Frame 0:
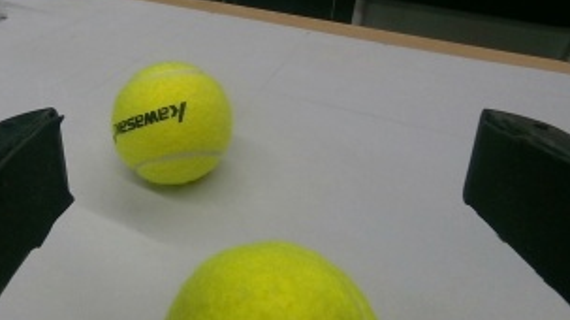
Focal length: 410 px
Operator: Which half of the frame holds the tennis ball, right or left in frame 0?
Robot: Left
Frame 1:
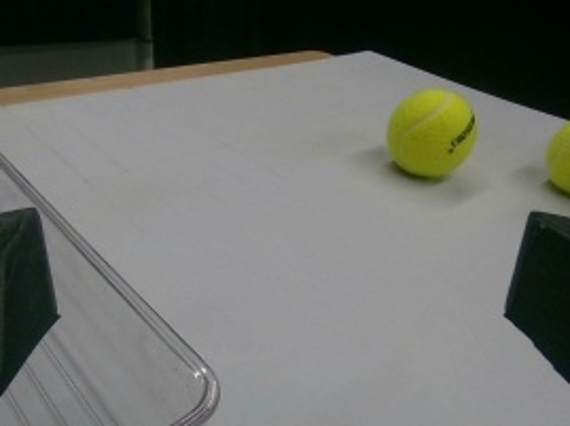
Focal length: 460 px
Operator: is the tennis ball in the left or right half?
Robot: Right
